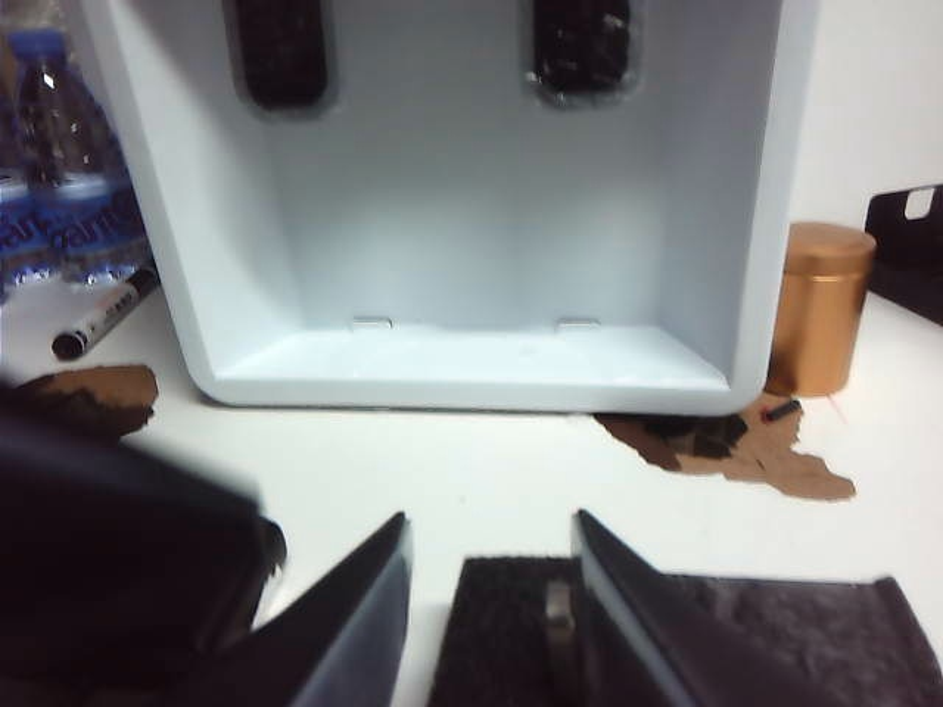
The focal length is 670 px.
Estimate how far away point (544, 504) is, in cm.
24.1
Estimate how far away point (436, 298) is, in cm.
31.6
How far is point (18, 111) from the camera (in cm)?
45.2
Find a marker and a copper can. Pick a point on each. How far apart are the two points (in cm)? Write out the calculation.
Marker: pixel (102, 315), depth ≈ 41.3 cm
Copper can: pixel (821, 302), depth ≈ 26.9 cm
Gap across the image ≈ 36.8 cm
Depth gap = 41.3 - 26.9 = 14.4 cm
Distance = √(gap across the image² + depth gap²) = √(36.8² + 14.4²) = 39.5 cm
